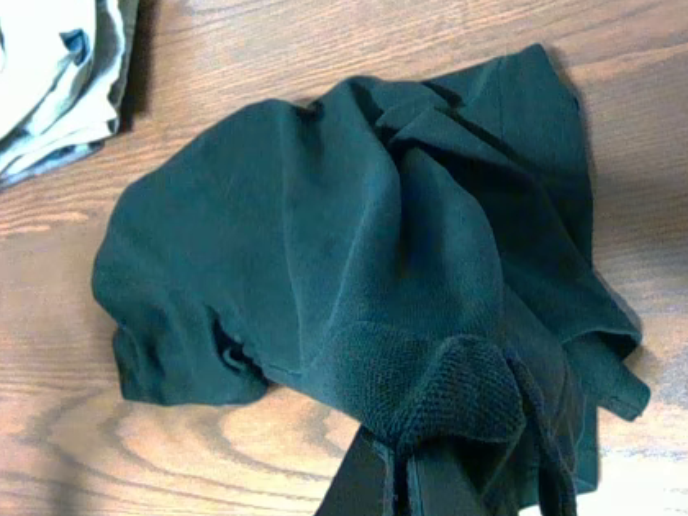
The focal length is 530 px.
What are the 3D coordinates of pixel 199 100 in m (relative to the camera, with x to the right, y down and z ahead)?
(-0.147, -0.162, 0.562)

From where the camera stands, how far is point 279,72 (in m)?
0.516

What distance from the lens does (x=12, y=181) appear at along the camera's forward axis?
66.7 cm

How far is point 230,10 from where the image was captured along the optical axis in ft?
1.906

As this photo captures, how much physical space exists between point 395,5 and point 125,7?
0.324 m

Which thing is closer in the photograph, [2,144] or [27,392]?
[27,392]

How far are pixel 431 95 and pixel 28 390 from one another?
1.566 ft

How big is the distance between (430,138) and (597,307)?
0.152 metres

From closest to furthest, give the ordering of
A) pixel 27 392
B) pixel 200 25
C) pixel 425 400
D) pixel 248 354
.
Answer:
pixel 425 400 → pixel 248 354 → pixel 27 392 → pixel 200 25

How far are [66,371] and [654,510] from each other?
0.505 metres

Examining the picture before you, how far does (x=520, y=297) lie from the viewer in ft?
0.969

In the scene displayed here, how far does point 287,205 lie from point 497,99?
0.551 ft

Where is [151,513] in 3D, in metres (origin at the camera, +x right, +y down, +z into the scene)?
(-0.151, 0.202, 0.435)

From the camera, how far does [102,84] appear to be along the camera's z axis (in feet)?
1.860

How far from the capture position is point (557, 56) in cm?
37.9

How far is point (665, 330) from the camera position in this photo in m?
0.294

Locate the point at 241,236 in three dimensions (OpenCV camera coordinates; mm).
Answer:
(-75, -16, 407)

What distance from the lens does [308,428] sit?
1.279 feet

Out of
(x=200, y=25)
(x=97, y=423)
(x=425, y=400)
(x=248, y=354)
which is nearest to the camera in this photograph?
(x=425, y=400)

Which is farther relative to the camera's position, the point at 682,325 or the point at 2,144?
the point at 2,144

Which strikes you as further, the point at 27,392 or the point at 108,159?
the point at 108,159

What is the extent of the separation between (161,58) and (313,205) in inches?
14.21

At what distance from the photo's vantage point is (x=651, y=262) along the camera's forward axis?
0.308m
